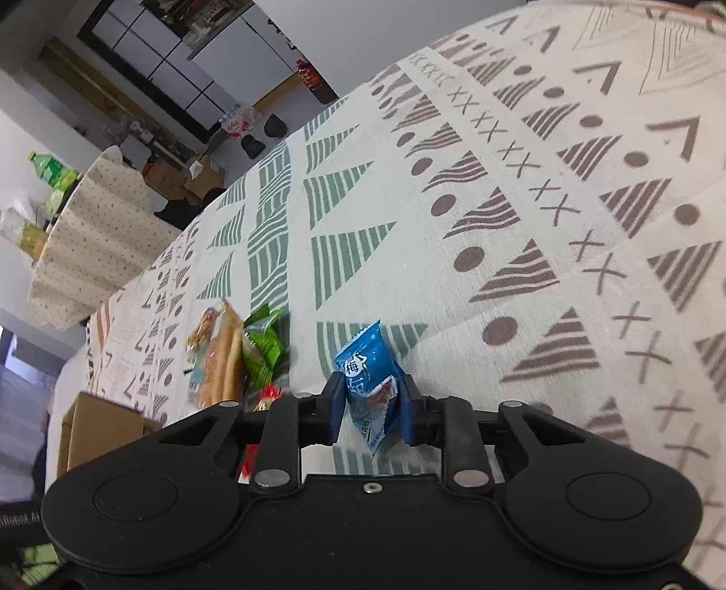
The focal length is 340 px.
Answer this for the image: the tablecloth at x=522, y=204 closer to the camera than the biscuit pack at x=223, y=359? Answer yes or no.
yes

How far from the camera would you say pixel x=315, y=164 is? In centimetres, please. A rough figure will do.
The depth is 34 cm.

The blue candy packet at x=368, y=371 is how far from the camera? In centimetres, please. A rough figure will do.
14 cm, roughly.

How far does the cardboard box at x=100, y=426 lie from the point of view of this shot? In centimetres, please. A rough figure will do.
It's roughly 22 cm from the lens.

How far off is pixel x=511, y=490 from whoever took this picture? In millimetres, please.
Around 50 mm.

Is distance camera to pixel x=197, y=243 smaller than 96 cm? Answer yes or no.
yes

